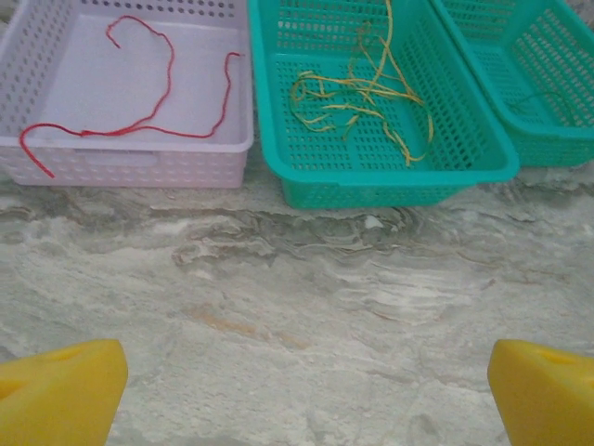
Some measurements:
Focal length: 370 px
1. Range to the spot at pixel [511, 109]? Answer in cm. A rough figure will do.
58 centimeters.
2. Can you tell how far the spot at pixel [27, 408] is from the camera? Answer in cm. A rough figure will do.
6 centimeters.
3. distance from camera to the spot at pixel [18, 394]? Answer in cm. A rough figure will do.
6 centimeters.
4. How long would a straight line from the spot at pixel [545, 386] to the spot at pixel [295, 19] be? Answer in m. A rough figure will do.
0.56 meters.
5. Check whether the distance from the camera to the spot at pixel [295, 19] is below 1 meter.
Yes.
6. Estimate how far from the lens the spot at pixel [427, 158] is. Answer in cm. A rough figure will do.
48 centimeters.
